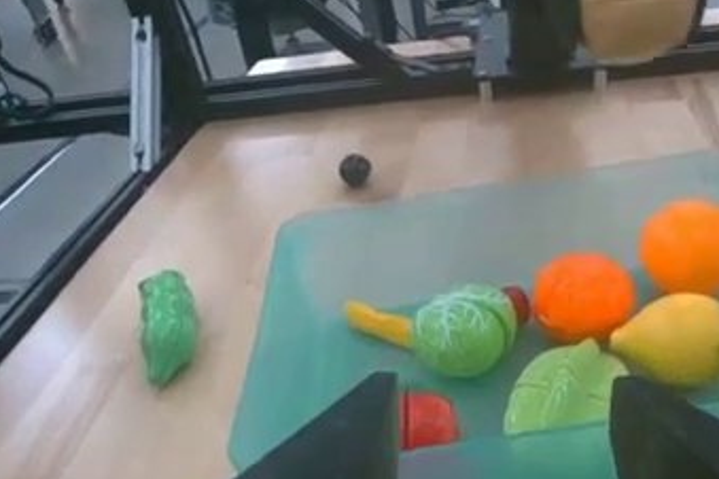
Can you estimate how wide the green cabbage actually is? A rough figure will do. 0.05 m
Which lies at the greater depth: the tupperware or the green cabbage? the tupperware
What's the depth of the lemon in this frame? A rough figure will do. 0.31 m
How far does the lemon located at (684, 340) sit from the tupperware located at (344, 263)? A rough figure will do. 0.19 m
